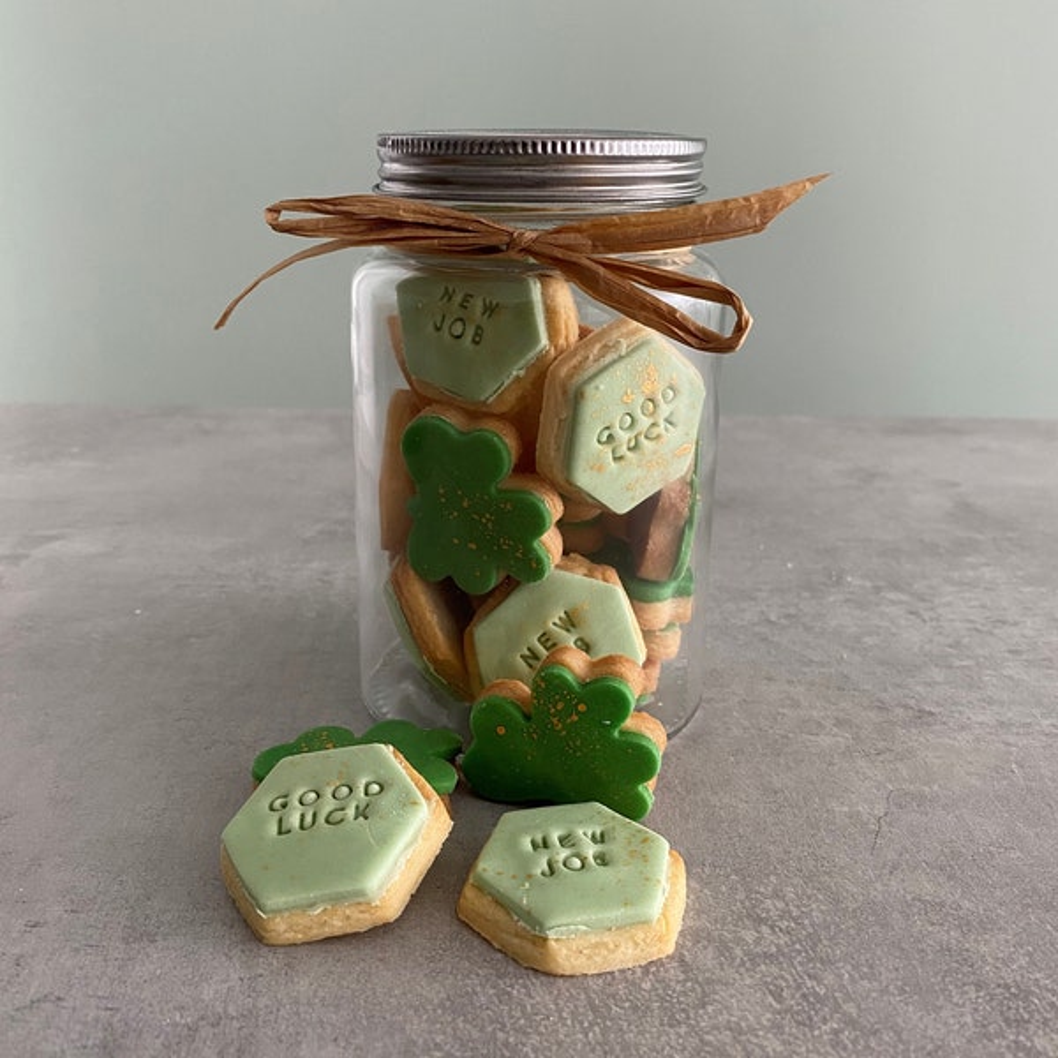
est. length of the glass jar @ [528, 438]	0.116 m
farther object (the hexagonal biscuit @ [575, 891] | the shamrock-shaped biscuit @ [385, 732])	the shamrock-shaped biscuit
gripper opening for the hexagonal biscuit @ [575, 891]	0.041 m
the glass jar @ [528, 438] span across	0.075 m
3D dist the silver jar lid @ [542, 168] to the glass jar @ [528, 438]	0.057 m
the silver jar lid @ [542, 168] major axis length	0.065 m
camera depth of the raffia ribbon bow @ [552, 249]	0.421 m
